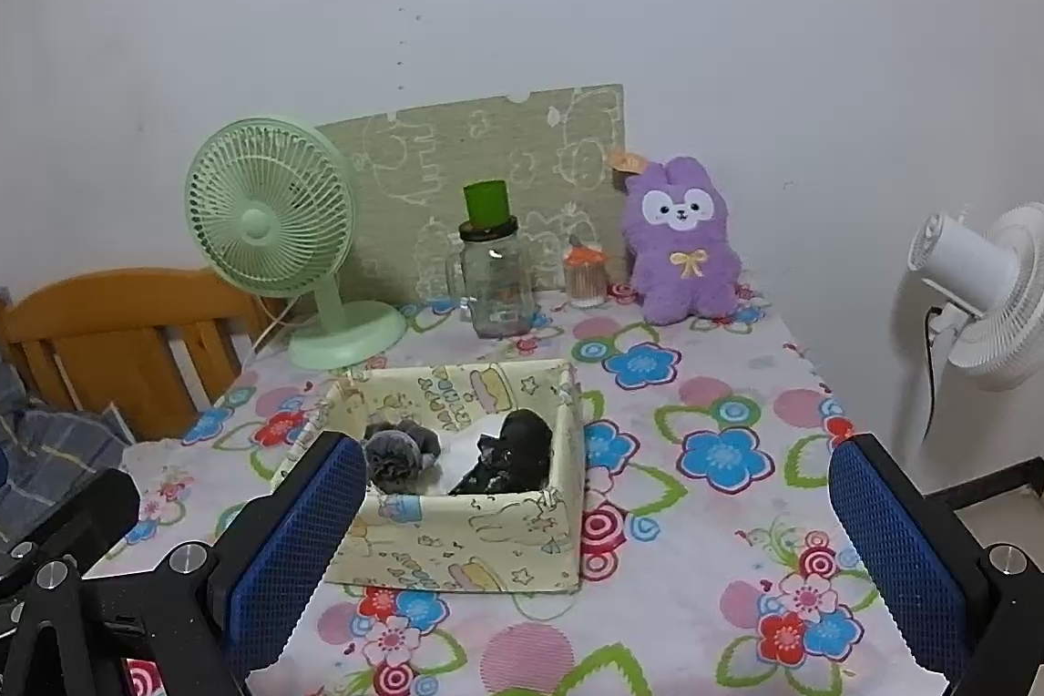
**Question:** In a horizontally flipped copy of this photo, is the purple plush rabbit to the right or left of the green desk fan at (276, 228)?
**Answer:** left

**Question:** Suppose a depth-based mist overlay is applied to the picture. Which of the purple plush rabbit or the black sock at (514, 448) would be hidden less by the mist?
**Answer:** the black sock

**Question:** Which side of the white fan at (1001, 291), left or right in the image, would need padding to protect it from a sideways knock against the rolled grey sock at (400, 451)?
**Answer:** left

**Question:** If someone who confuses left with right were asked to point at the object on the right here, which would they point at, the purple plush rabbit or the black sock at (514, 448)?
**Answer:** the black sock

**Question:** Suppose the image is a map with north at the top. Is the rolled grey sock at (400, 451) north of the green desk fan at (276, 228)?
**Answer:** no

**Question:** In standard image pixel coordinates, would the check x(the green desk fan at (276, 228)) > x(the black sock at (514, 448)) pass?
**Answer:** no

